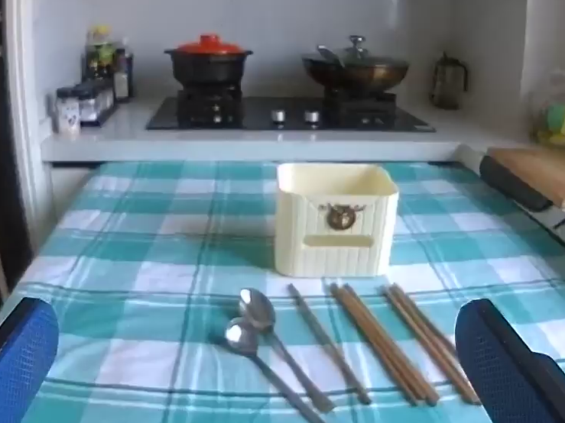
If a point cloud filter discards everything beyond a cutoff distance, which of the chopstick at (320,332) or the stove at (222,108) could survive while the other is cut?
the chopstick
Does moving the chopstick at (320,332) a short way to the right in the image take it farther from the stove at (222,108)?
yes
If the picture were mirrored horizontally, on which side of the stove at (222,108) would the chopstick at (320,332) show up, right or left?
left
